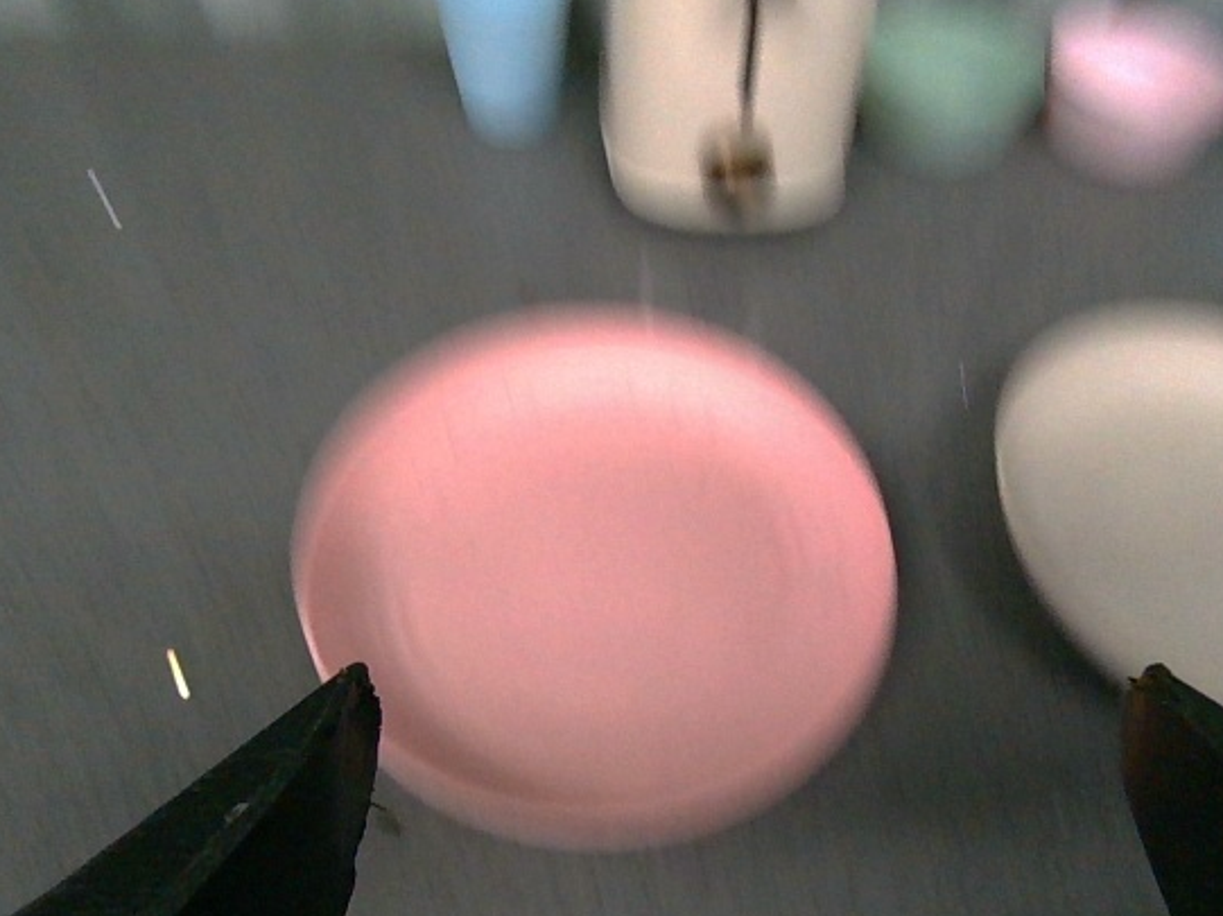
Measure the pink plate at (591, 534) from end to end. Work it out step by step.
True size ≈ 23.0 cm
Endpoints: (295, 577), (894, 577)
Size in the image = 894 - 295 = 599 px
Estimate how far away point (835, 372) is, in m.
0.461
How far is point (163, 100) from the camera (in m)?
0.573
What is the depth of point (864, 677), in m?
0.333
